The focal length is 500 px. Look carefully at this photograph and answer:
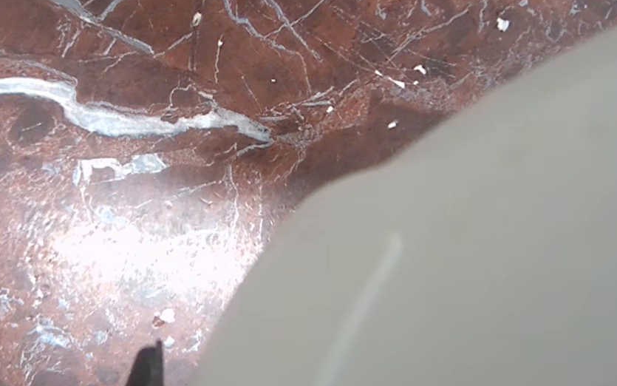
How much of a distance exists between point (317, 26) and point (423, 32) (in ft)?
0.160

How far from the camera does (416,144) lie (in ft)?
0.765

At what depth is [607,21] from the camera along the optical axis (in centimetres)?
26.1

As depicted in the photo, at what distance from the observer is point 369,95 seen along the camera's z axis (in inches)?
8.82

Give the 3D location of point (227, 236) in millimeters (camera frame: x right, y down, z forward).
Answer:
(-36, 17, 219)

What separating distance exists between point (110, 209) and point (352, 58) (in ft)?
0.384

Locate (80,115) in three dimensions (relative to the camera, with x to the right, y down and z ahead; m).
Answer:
(-0.087, -0.027, 0.176)

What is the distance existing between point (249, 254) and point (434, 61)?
113 mm

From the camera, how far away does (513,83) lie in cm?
24.0

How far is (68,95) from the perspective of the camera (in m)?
0.172

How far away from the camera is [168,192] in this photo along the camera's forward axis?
0.661ft

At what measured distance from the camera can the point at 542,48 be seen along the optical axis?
0.251 m

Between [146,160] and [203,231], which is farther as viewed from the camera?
[203,231]

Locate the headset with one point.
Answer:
(556, 268)

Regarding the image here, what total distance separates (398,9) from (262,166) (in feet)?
0.276

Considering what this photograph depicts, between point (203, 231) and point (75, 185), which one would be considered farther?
point (203, 231)

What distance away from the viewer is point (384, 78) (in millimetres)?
224

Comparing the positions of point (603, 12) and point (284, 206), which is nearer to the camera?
point (284, 206)
